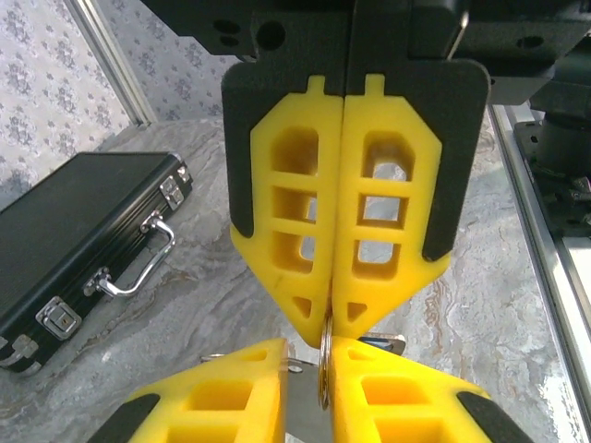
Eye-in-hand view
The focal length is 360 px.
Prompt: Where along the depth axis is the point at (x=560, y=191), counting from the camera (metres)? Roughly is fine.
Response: 0.36 metres

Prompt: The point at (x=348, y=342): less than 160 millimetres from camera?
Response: yes

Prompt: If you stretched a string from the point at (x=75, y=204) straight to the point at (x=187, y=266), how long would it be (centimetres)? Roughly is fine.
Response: 17 centimetres

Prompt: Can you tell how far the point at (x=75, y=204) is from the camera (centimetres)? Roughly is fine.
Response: 44 centimetres

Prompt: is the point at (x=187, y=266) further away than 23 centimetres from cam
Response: yes

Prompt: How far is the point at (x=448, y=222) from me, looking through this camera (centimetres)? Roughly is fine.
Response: 8 centimetres

